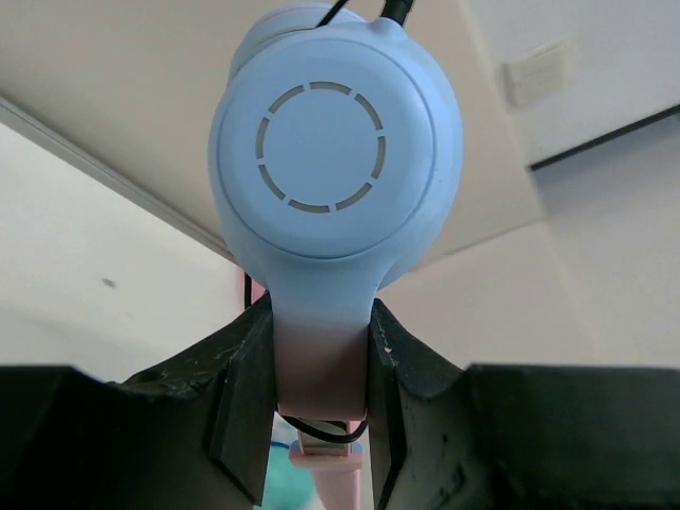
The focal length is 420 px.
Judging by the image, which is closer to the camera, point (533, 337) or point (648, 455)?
point (648, 455)

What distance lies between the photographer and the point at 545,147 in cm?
75.3

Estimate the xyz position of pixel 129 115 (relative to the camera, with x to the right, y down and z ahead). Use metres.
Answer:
(-0.277, -0.188, 0.543)

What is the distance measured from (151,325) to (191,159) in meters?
0.247

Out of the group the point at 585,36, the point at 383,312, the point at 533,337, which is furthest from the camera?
the point at 533,337

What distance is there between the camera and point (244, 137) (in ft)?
0.351

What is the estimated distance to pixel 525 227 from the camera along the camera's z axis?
854mm

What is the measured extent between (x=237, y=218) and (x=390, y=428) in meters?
0.065

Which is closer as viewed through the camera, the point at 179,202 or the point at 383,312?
the point at 383,312

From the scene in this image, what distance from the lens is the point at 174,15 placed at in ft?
1.466

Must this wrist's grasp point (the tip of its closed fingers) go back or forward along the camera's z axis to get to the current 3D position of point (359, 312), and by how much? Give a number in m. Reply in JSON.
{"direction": "back", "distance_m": 0.034}

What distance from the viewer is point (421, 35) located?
0.498m

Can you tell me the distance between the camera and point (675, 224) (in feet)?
2.329

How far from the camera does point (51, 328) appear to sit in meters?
0.448

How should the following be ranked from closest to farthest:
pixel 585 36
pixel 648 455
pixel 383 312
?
pixel 648 455 → pixel 383 312 → pixel 585 36

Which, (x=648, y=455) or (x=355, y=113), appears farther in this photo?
(x=355, y=113)

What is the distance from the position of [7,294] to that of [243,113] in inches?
17.79

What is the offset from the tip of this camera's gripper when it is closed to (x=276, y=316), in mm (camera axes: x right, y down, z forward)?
(-12, 0, -31)

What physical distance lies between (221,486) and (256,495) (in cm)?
3.6

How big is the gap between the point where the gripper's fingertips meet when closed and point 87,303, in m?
0.458

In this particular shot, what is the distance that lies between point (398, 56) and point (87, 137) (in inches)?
23.49

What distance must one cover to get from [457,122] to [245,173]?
58 millimetres

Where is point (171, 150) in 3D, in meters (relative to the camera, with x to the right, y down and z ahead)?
(-0.244, -0.157, 0.601)

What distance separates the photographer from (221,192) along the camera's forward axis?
11.1cm

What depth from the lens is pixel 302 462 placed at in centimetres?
15.8

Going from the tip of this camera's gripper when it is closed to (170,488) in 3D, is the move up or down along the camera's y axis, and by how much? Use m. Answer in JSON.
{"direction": "down", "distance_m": 0.016}

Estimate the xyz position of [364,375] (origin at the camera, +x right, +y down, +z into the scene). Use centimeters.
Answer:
(0.7, 3.4, 12.1)
